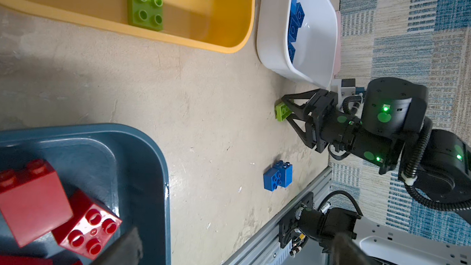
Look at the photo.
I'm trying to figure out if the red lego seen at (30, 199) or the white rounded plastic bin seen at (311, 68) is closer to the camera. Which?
The red lego

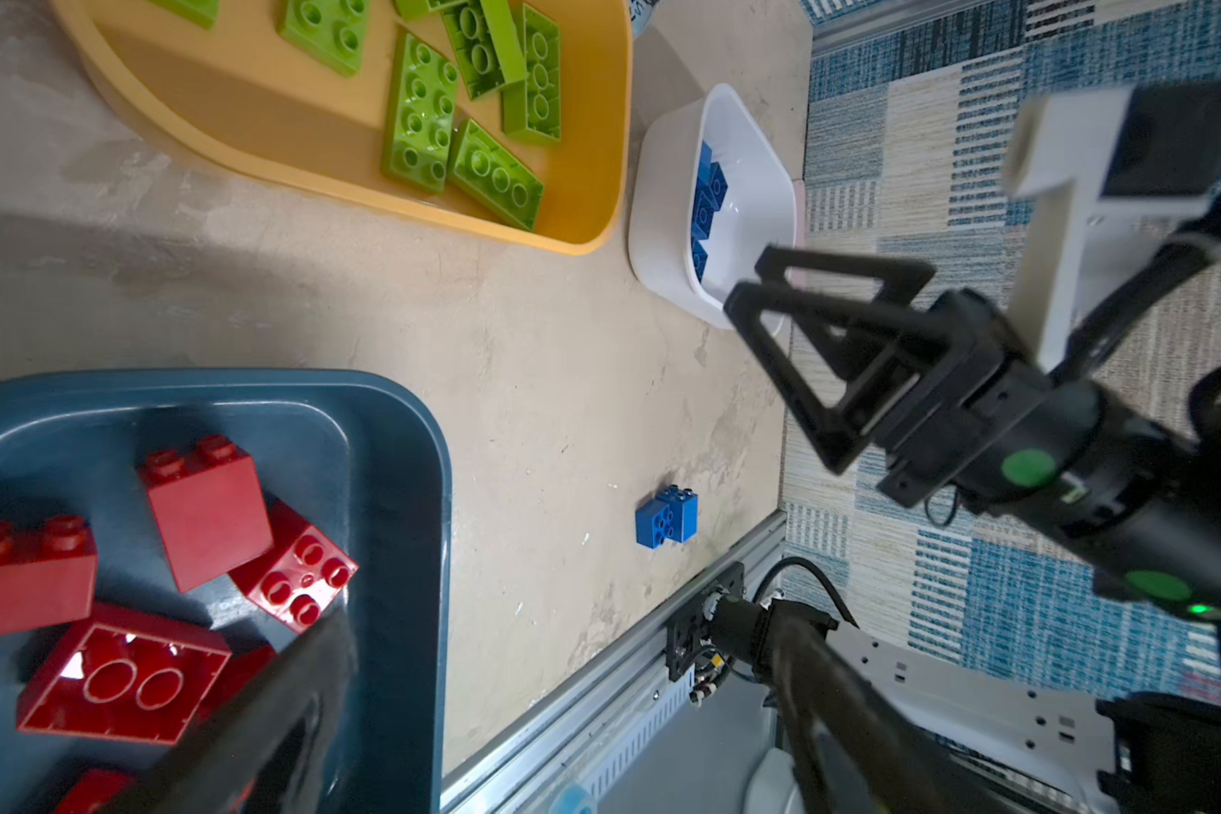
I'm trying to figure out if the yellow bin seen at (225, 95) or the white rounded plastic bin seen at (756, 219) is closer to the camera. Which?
The yellow bin

